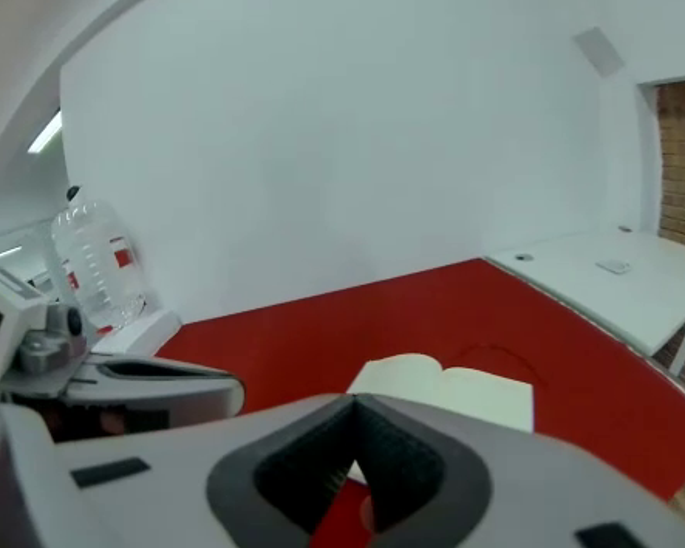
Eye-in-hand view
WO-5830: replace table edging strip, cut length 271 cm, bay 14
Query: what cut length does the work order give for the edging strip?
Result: The cut length is 271 cm.
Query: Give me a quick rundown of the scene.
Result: A grey and white gripper is over a red tabletop with an open, blank-looking book on it. A large clear plastic bottle is at the left, and a white table is at the right. A big plain white wall fills most of the background.
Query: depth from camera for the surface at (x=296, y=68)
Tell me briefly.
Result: I'd estimate 58.5 cm.
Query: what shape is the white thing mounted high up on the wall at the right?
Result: Flat and rectangular
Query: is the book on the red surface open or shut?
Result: It's lying open.
